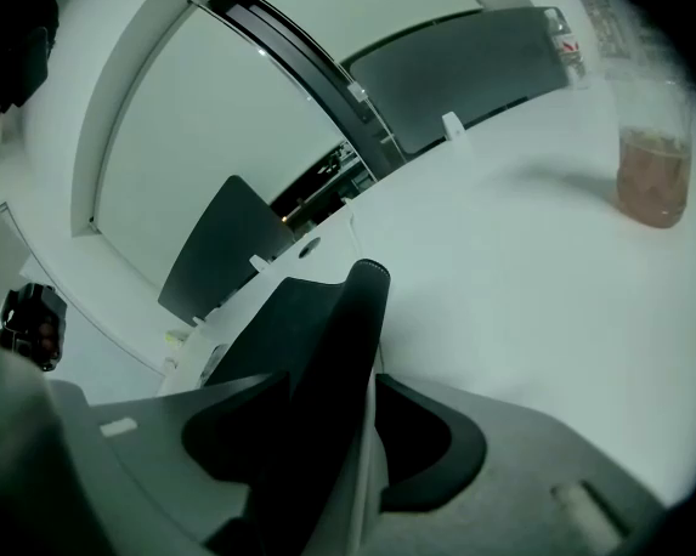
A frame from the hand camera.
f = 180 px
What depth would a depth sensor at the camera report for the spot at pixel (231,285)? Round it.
23 inches
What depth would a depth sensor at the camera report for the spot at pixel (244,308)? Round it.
16 inches
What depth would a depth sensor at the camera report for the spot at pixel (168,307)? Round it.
26 inches
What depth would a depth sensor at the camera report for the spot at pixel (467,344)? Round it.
4 inches
